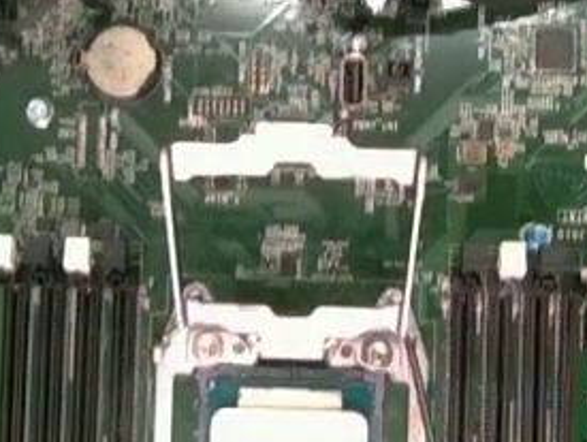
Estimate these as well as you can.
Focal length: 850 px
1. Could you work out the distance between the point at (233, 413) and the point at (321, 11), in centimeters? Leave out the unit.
11.5
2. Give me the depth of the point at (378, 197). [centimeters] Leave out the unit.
23.9
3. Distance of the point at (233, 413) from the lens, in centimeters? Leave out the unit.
22.9
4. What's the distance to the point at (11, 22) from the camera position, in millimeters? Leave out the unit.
229
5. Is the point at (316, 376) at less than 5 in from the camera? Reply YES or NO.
NO
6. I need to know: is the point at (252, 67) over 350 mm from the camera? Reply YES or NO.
NO
